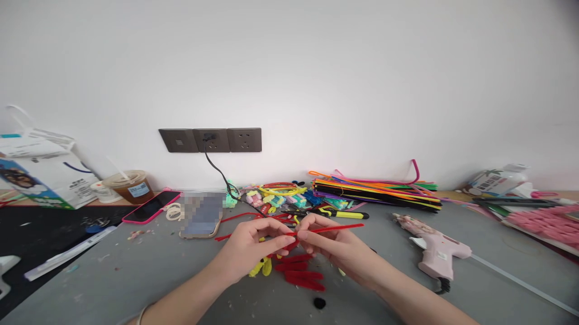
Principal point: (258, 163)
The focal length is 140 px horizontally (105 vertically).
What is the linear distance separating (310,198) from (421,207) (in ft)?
0.873

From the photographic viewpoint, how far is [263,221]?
0.219 metres

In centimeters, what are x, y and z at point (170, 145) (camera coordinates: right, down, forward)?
(-23.1, -6.2, 37.0)

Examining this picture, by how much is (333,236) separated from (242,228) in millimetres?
142

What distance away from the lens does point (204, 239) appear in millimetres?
302

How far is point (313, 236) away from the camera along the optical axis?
0.199m

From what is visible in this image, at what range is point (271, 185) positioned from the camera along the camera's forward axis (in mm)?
444

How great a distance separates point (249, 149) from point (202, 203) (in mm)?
244

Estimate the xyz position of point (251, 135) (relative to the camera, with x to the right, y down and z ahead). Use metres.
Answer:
(-0.020, -0.090, 0.350)

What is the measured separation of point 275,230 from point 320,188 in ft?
0.575

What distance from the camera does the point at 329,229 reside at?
21.3 centimetres

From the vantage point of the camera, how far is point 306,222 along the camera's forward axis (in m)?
0.224

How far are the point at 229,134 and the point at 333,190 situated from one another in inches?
12.41

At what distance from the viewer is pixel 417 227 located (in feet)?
0.941

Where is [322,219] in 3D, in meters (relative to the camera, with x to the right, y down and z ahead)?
(0.102, 0.121, 0.228)

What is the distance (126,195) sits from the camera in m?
0.412

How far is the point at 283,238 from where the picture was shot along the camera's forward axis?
204 millimetres
